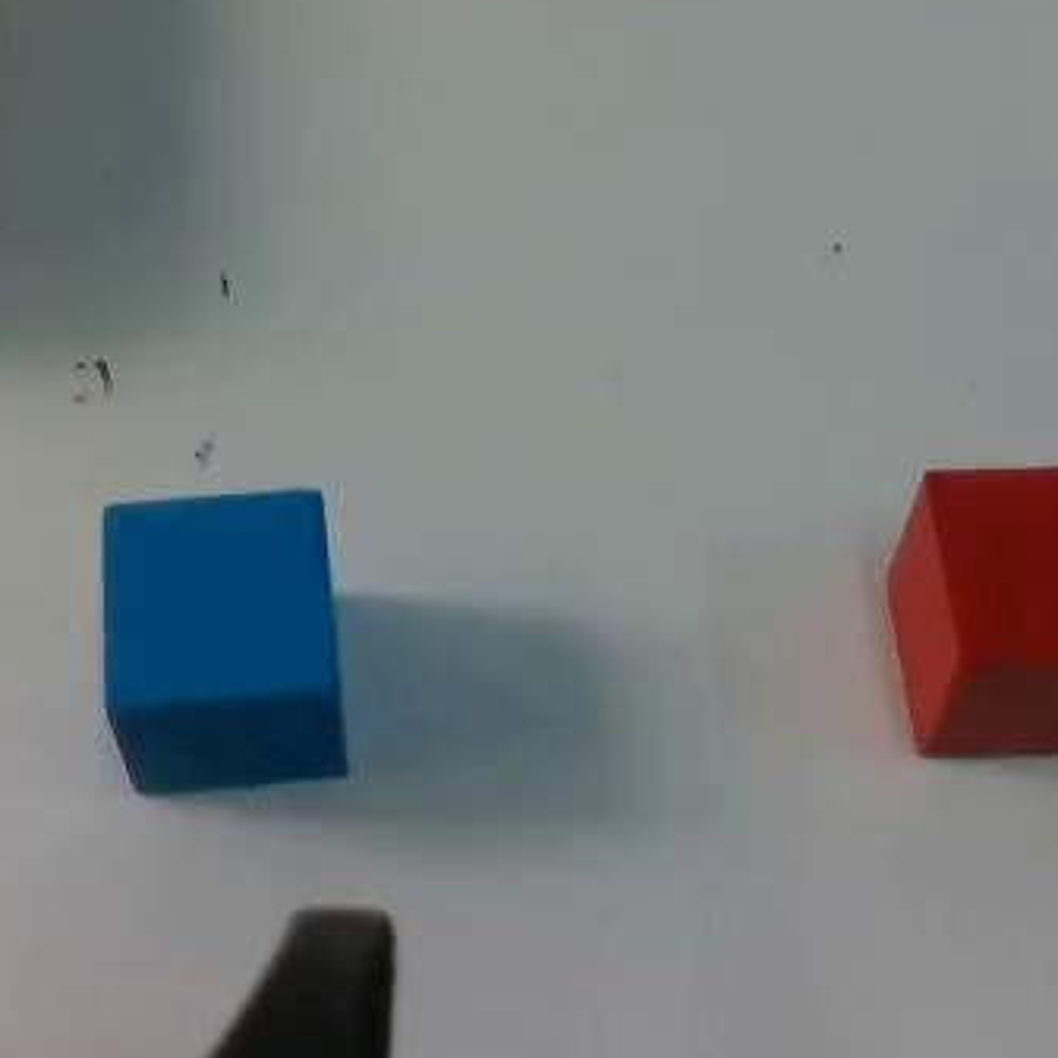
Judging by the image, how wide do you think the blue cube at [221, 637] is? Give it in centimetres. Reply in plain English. Measured across, the blue cube at [221, 637] comes to 4.9 cm.
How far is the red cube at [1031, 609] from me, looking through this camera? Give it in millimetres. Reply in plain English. The camera sees the red cube at [1031, 609] at a depth of 411 mm.
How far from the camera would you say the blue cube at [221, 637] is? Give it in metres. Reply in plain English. From the lens, the blue cube at [221, 637] is about 0.410 m away.
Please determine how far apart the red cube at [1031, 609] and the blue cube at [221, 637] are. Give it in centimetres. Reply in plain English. Taking depth into account, the red cube at [1031, 609] and the blue cube at [221, 637] are 17.3 cm apart.
